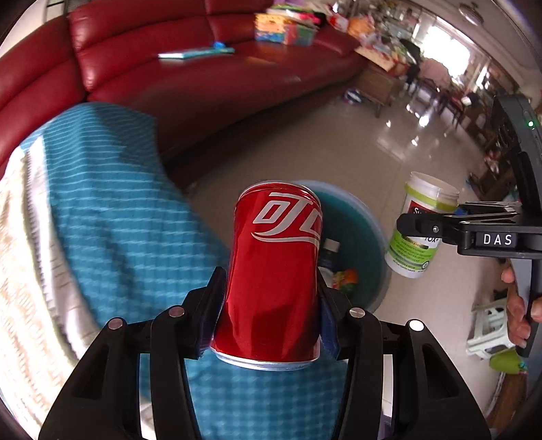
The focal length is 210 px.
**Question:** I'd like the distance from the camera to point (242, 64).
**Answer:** About 63.2 cm.

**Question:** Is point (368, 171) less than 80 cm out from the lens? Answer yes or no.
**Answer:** No.

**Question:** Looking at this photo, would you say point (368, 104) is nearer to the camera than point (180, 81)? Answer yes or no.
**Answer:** No.

